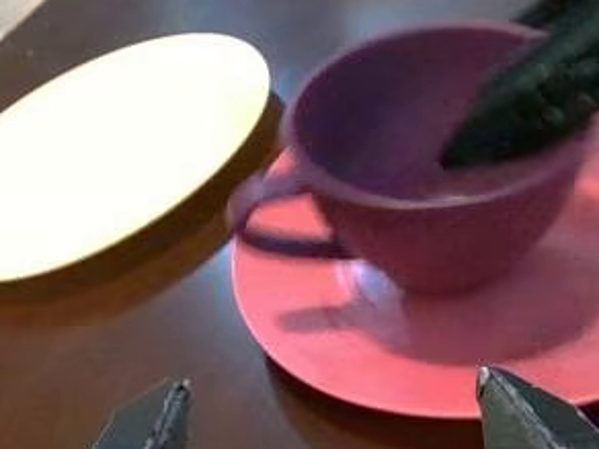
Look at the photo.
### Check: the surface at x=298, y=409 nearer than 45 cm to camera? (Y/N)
Y.

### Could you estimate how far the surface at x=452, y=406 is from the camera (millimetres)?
233 mm or so.

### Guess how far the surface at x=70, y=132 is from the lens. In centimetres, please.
I'd estimate 49.6 cm.

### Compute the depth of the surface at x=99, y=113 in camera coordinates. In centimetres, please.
49.9 cm from the camera.

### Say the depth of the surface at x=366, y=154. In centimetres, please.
The depth is 28.7 cm.

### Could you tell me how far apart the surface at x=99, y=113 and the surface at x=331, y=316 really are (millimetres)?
270 mm

